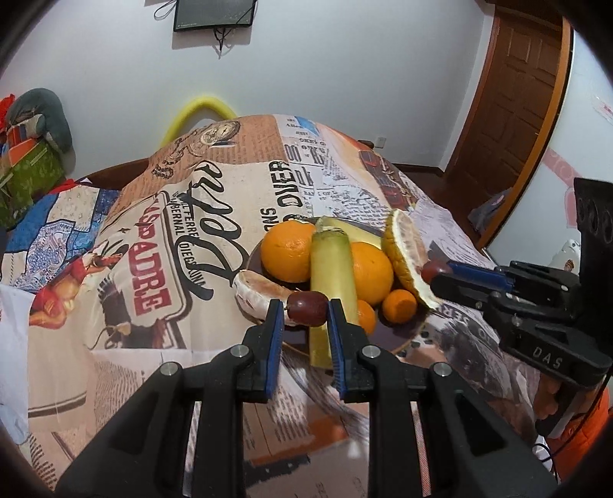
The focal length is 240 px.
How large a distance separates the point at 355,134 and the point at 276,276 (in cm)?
157.5

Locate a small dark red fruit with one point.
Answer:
(307, 305)

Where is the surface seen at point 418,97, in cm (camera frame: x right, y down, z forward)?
(85.0, -114.8, 138.9)

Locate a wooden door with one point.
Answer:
(513, 96)

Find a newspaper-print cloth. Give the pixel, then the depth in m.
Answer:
[192, 238], 0.266 m

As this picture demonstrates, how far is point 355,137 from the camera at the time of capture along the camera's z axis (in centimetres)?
153.2

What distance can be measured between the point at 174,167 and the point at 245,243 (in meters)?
0.288

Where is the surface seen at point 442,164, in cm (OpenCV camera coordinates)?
(134.8, -82.3, 197.8)

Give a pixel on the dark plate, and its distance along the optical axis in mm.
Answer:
[406,341], 182 mm

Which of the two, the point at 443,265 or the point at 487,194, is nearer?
the point at 443,265

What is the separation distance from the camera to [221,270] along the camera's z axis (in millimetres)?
232

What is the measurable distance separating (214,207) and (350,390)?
31.4 centimetres

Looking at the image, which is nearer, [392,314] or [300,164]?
[392,314]

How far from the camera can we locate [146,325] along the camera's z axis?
0.532ft

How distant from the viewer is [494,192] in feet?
4.836

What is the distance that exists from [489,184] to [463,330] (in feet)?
6.519

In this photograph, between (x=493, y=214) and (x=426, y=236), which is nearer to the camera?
(x=426, y=236)

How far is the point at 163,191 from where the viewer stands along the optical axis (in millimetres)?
351

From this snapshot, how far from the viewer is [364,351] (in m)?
0.077

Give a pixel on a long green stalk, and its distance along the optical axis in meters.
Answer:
(332, 276), 0.169 meters

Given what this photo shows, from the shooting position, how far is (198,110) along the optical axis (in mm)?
1017

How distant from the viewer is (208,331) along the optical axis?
0.589 ft
